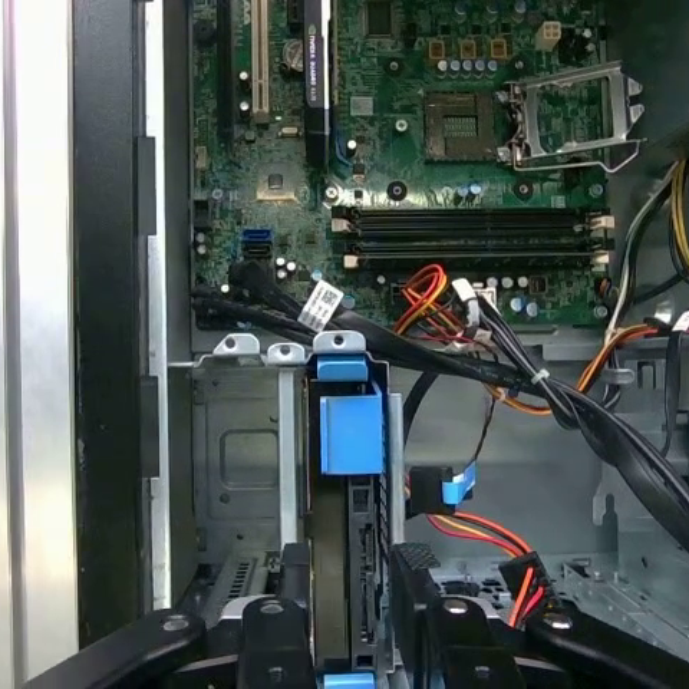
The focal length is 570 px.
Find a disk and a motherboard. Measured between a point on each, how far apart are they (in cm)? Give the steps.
Disk: at (343, 553), depth ≈ 19.4 cm
Motherboard: at (435, 129), depth ≈ 33.5 cm
Gap across the image ≈ 20.9 cm
Depth gap = 33.5 − 19.4 = 14.1 cm
Distance = √(gap across the image² + depth gap²) = √(20.9² + 14.1²) = 25.2 cm
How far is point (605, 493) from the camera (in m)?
0.288
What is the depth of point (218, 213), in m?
0.332
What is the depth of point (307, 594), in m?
0.122
